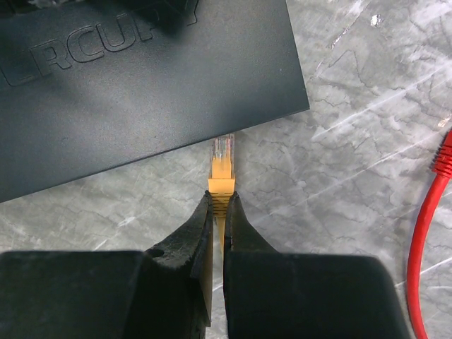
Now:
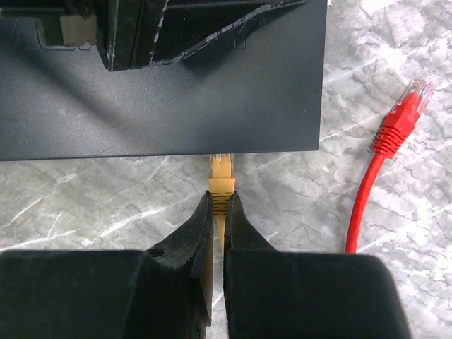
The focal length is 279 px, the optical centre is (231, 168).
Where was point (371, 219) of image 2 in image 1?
[435, 241]
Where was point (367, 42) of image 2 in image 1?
[421, 57]
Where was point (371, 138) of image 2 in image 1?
[431, 158]
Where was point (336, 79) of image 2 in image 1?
[387, 101]
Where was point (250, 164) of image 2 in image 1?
[299, 196]
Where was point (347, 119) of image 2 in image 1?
[401, 140]
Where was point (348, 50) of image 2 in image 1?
[399, 69]
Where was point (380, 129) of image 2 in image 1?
[441, 148]
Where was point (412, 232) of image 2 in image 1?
out of view
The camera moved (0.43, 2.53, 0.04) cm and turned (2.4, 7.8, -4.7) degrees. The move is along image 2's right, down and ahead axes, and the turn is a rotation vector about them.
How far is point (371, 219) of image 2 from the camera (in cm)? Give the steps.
Match in image 1: (435, 241)
Lens distortion: small
Corrected for the turn = (435, 241) rotated by (-2.4, -7.8, 4.7) degrees = (377, 261)
Parallax in y = 261 - 219 = 42 px
Pixels from centre = 261 - 168 = 93 px
Depth = (focal length * move down - pixels from centre * move ahead) / parallax = (279 * 2.53 - 93 * 0.04) / 42 = (705.87 - 3.72) / 42 = 702.15 / 42 = 16.7 cm
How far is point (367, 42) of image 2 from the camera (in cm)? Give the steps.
Match in image 1: (421, 57)
Lens distortion: small
Corrected for the turn = (421, 57) rotated by (-2.4, -7.8, 4.7) degrees = (375, 91)
Parallax in y = 91 - 42 = 49 px
Pixels from centre = 91 - 168 = -77 px
Depth = (focal length * move down - pixels from centre * move ahead) / parallax = (279 * 2.53 - (-77) * 0.04) / 49 = (705.87 - (-3.08)) / 49 = 708.95 / 49 = 14.5 cm
